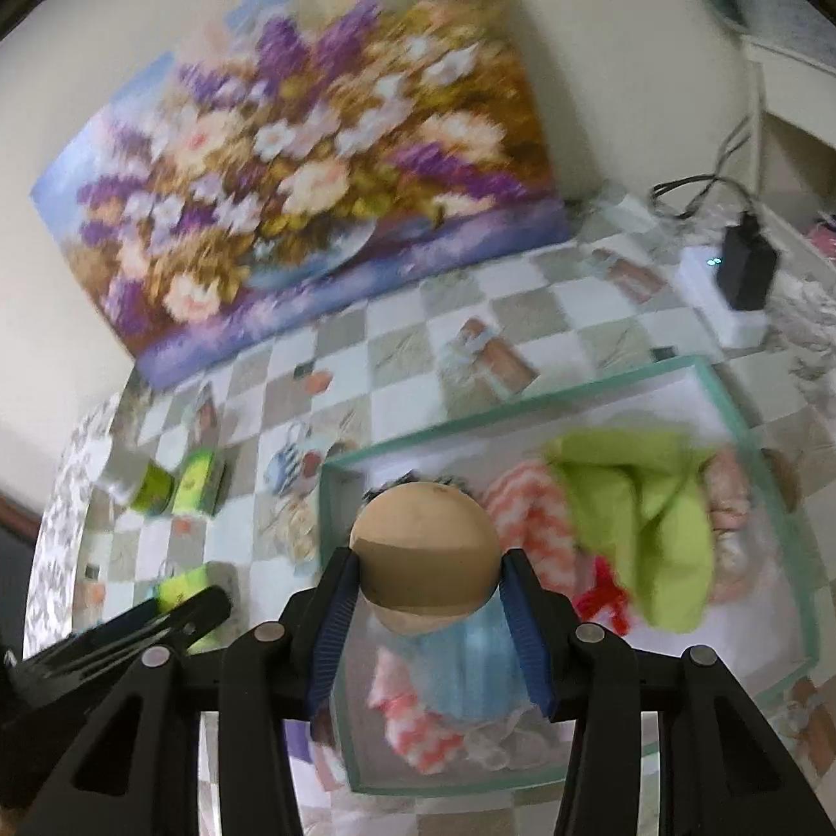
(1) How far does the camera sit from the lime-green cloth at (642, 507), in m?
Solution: 0.207 metres, roughly.
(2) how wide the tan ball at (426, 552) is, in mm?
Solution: roughly 44 millimetres
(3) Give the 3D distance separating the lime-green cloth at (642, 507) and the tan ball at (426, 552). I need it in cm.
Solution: Around 15.9 centimetres, point to point.
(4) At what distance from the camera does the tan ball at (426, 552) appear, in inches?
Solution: Somewhere near 4.4 inches.
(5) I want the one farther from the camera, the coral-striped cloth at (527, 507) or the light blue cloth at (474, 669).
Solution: The coral-striped cloth is the more distant one.
